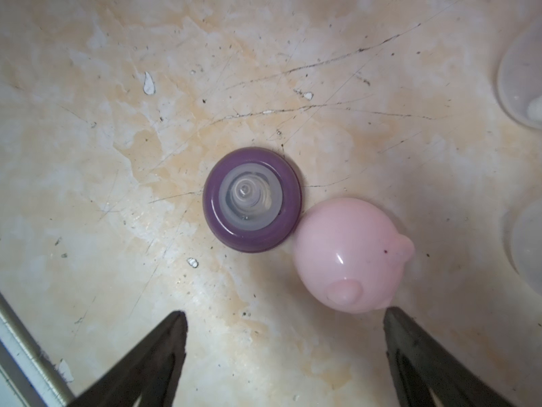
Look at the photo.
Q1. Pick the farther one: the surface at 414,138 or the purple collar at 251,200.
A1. the surface at 414,138

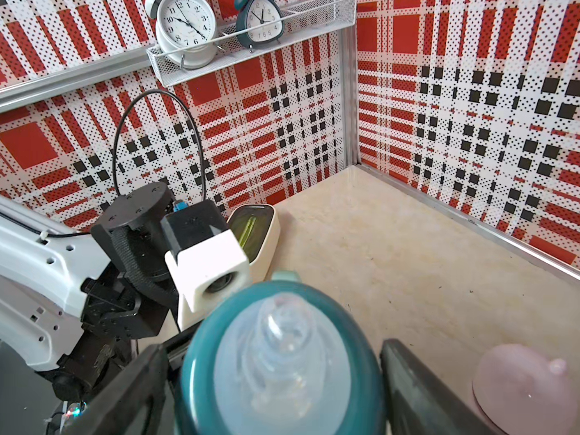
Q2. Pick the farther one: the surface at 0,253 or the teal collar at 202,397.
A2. the surface at 0,253

